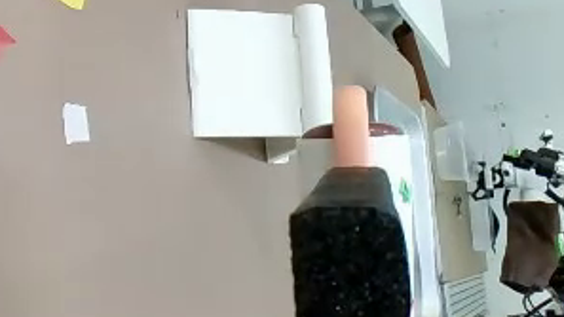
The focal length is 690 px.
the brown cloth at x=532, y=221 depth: 1080 millimeters.
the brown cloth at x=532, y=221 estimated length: 150 millimeters.
